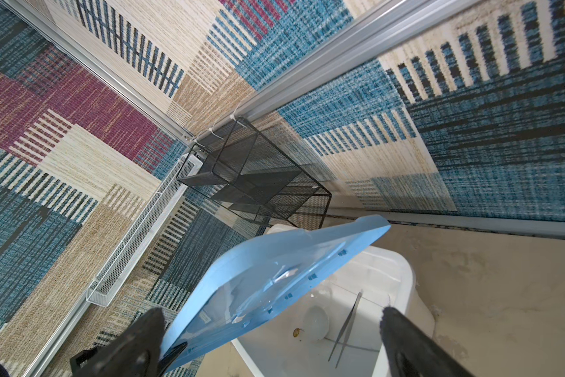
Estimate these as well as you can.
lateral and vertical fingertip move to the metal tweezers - right 15.6 cm, down 33.9 cm
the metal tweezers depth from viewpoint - 45.5 cm
